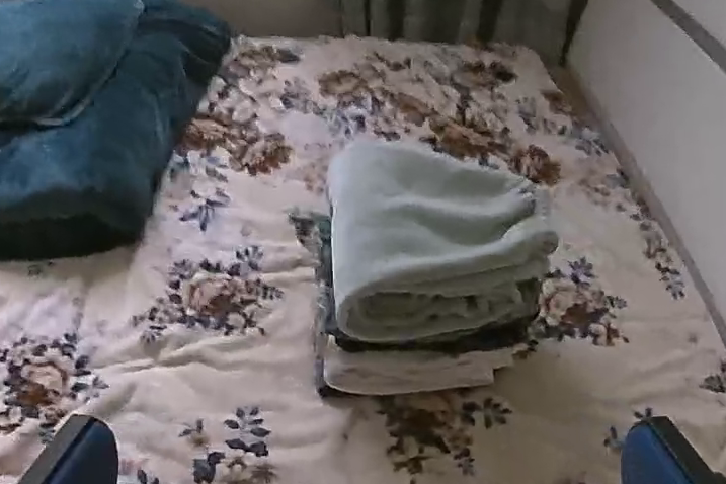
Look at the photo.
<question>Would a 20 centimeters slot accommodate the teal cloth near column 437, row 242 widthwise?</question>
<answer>no</answer>
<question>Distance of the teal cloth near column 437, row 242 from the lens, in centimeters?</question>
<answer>70.8</answer>
